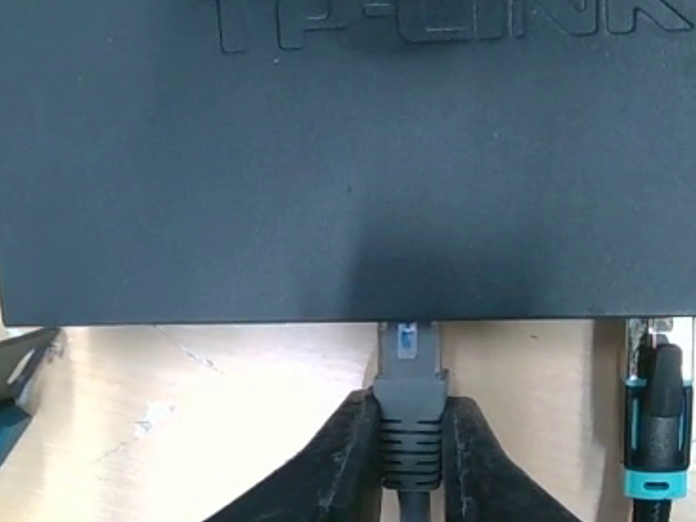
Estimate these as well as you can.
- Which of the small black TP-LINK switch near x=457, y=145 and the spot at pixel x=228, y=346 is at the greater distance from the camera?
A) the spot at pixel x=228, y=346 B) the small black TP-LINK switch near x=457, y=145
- A
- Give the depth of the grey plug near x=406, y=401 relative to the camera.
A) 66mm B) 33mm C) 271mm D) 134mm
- D
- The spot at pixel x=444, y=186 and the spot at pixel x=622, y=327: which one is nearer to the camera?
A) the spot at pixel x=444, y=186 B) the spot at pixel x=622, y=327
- A
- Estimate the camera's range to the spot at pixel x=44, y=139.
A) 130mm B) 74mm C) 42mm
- A
